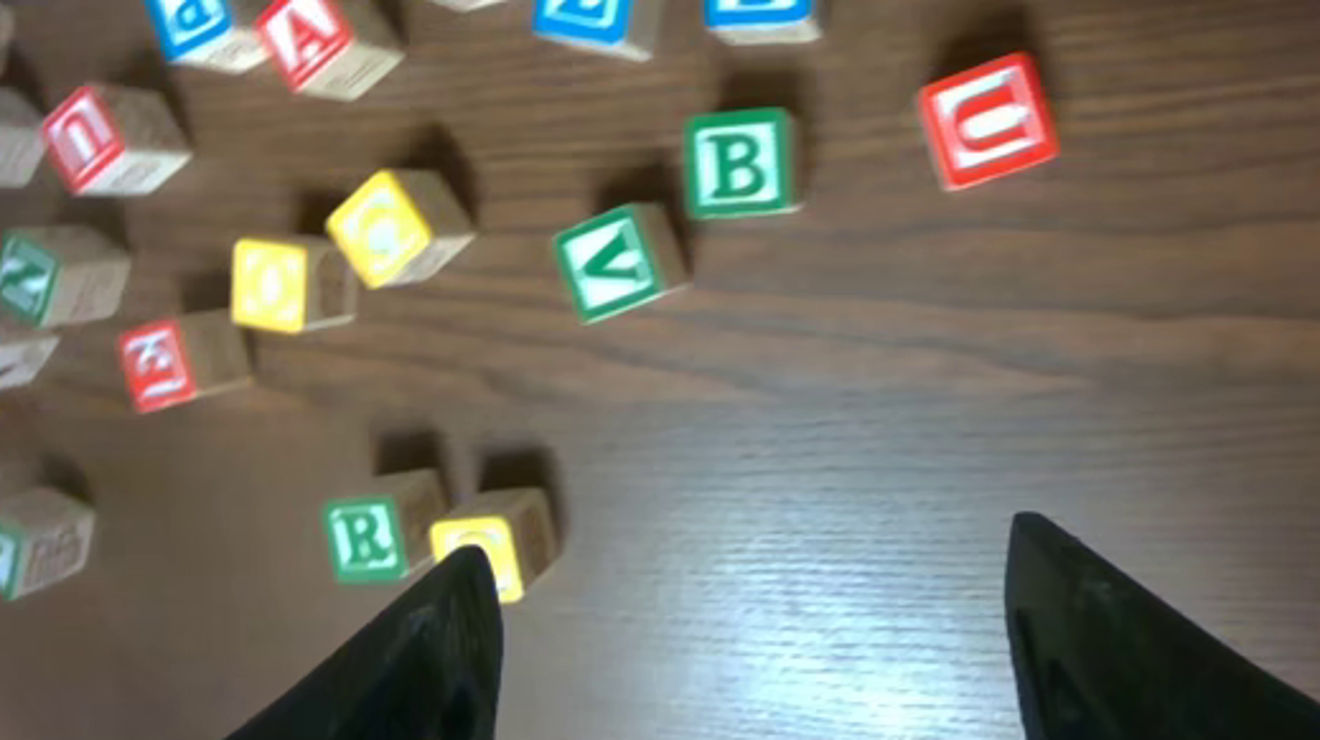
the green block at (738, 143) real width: 3.3 cm
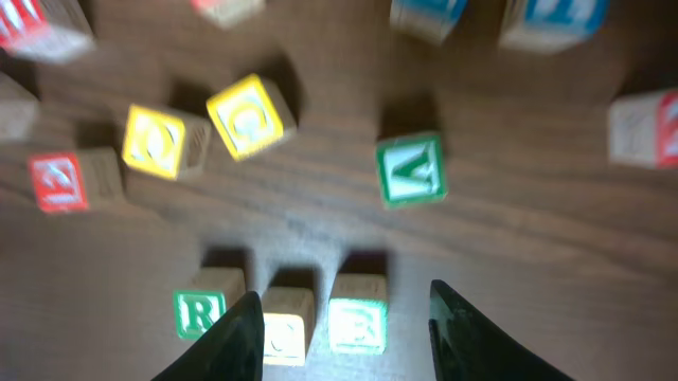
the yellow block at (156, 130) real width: 3.1 cm
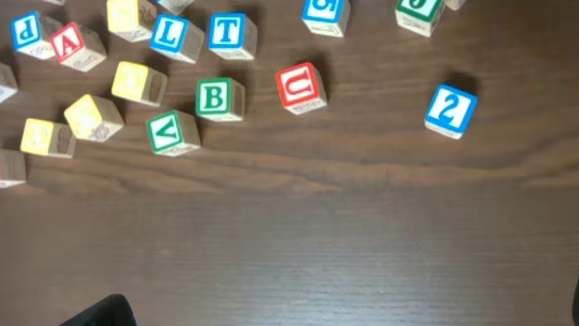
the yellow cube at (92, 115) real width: 4.1 cm
